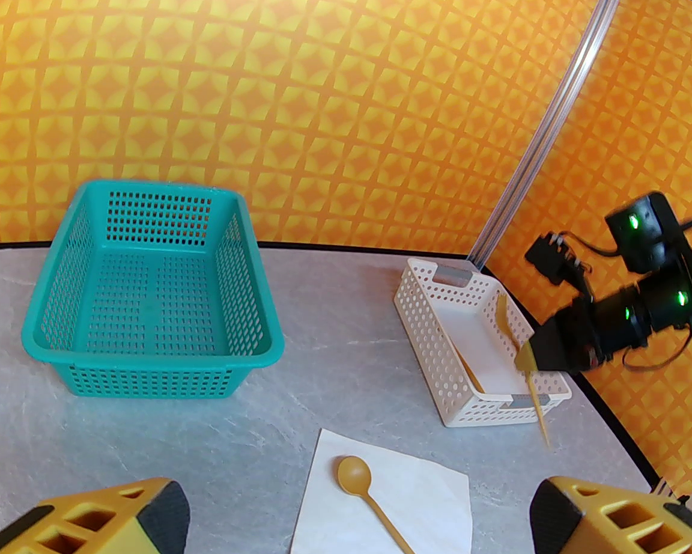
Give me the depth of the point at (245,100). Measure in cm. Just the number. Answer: 55.0
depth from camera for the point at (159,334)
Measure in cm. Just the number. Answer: 46.0
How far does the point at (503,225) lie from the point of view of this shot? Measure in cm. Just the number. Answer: 93.1
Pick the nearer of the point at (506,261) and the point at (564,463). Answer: point at (564,463)
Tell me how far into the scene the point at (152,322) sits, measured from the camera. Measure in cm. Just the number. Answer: 47.2
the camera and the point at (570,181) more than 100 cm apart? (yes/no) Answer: no
